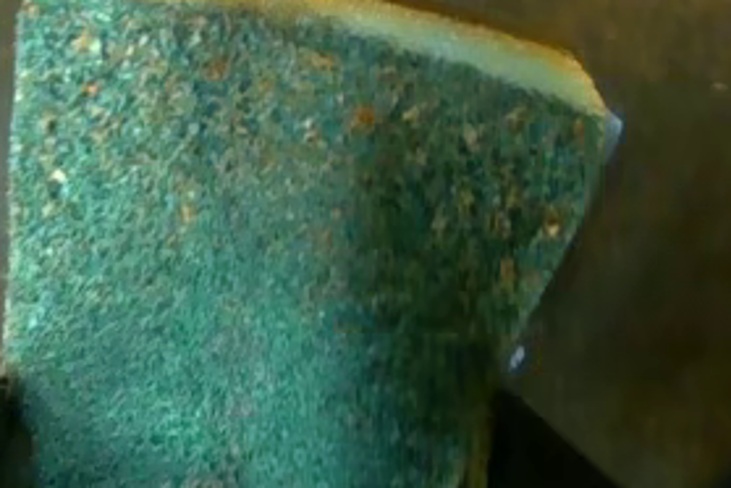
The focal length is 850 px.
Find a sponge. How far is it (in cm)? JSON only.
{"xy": [310, 156], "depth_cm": 8.6}
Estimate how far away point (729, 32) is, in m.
0.099
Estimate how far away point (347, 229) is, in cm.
8.9
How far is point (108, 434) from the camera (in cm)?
10.0
